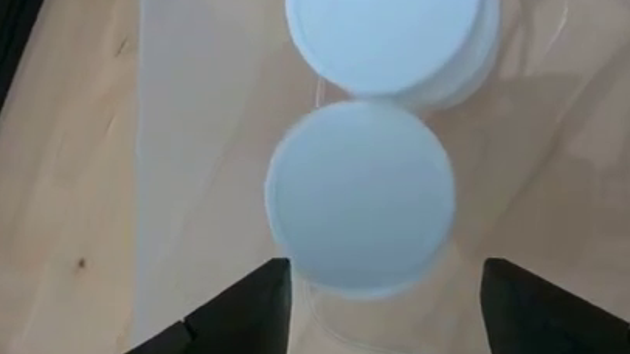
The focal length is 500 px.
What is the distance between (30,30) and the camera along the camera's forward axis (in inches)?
8.16

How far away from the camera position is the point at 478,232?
0.537ft

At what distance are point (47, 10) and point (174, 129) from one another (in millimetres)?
74

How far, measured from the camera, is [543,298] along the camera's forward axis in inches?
3.17

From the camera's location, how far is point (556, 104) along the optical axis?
0.152m

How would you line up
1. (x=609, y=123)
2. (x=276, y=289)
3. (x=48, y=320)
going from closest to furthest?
(x=276, y=289)
(x=609, y=123)
(x=48, y=320)

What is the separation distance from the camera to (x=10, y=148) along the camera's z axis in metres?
0.219

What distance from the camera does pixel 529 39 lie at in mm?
153

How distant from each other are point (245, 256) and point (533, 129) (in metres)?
0.110

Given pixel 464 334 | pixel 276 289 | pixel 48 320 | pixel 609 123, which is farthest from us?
pixel 48 320

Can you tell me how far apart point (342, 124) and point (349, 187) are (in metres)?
0.013

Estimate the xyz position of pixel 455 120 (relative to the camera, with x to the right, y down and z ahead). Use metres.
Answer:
(0.045, -0.018, 0.162)

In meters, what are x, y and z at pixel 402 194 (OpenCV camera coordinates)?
(0.017, 0.004, 0.099)

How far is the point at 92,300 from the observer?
8.49 inches

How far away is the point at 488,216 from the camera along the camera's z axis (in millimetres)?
162

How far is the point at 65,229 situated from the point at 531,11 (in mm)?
197

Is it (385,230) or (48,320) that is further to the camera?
(48,320)

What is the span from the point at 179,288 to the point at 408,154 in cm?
13.5

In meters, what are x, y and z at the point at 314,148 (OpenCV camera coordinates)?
(0.000, -0.006, 0.104)

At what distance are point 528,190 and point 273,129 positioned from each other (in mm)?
88

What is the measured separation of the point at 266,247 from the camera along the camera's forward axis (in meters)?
0.188

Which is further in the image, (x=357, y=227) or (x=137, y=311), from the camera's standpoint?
(x=137, y=311)

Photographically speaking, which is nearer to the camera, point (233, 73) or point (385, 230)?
point (385, 230)
